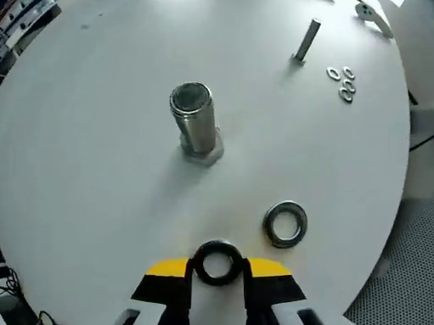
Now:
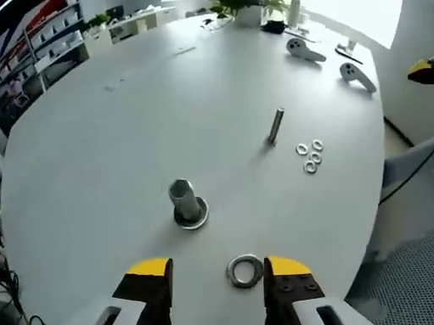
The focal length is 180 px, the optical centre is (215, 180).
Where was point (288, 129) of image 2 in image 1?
[314, 51]
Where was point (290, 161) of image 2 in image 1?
[323, 85]
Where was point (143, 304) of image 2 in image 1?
on the gripper
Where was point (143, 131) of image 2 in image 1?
[131, 53]
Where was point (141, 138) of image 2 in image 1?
[128, 61]
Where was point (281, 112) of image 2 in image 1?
[317, 23]
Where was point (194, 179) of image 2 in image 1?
hidden
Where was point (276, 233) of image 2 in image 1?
[318, 171]
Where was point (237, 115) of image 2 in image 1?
[251, 29]
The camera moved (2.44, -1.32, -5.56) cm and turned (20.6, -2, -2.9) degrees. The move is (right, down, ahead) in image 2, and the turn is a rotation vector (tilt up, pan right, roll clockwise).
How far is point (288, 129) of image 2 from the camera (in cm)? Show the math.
Same point in image 1: (314, 51)
Lens distortion: too large to triangulate
Estimated depth ≈ 25.3 cm
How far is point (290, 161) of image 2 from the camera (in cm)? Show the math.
Same point in image 1: (323, 85)
Lens distortion: too large to triangulate
Estimated depth ≈ 22.4 cm
